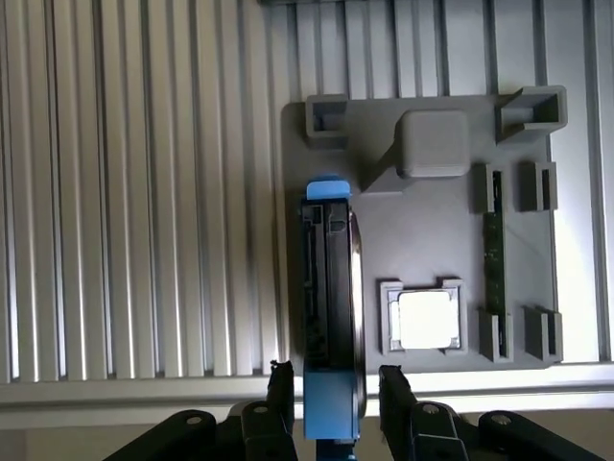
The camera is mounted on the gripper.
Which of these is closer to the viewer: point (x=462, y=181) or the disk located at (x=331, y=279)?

the disk located at (x=331, y=279)

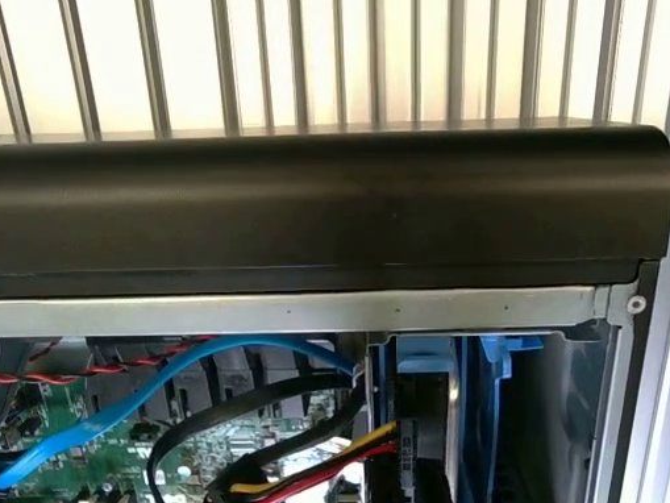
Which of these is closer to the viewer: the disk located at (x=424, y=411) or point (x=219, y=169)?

point (x=219, y=169)

